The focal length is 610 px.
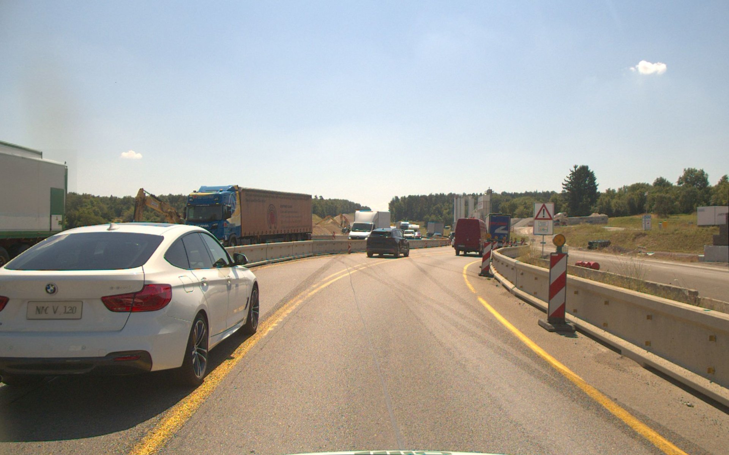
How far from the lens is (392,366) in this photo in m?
6.98

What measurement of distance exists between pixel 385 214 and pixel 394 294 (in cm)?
4083

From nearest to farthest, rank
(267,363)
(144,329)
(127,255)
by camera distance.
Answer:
(144,329) < (127,255) < (267,363)

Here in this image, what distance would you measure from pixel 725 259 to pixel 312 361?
60686 millimetres

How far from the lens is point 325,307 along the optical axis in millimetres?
12000

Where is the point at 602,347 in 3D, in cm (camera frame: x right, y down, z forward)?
(318, 162, 842)

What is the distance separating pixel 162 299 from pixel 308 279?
1352 cm

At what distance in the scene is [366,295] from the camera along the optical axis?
47.1 feet

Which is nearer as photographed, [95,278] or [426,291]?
[95,278]

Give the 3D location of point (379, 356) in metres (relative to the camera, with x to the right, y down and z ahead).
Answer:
(0.11, 1.54, 7.41)

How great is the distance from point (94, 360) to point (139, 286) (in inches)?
29.1

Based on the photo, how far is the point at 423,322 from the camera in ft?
34.1

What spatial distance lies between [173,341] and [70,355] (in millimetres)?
1043

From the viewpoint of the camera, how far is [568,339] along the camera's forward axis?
918cm

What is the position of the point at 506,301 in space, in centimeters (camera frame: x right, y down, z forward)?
(307, 167, 1382)

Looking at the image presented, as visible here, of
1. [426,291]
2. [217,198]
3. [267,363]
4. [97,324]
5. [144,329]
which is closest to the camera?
[97,324]

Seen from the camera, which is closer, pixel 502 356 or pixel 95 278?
pixel 95 278

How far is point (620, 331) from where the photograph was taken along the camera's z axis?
8548mm

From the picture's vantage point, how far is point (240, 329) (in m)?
7.69

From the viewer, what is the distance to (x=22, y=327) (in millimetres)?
4049

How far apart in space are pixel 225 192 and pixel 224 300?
30.3 metres

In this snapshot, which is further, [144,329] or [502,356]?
[502,356]

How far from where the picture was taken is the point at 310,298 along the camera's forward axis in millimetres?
13483
